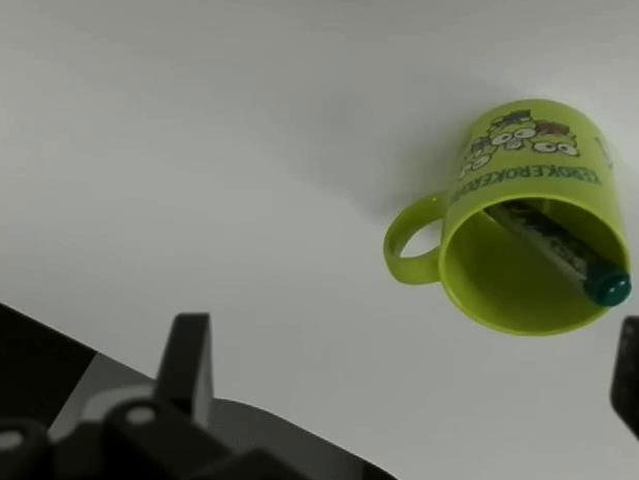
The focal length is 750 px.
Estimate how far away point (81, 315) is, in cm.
60.4
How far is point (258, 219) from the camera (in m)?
0.496
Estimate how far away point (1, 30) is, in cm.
45.9
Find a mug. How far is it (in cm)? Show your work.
Location: (530, 149)
Edge pixels: (472, 319), (581, 113)
Span in pixels = √((581 − 472)² + (319 − 113)²) = 233 px
Actual span ≈ 12.0 cm
Distance from the camera = focal length × actual span ÷ span in pixels = 750 × 12.0 ÷ 233 = 38.6 cm
